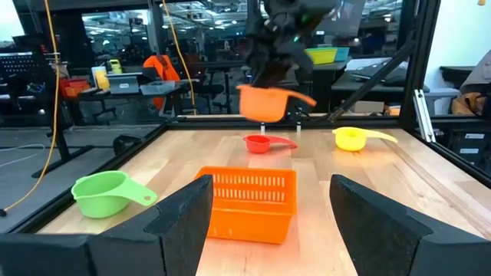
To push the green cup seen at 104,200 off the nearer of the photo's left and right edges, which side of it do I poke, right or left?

Right.

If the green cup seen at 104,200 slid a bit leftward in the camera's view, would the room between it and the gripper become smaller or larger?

Larger.

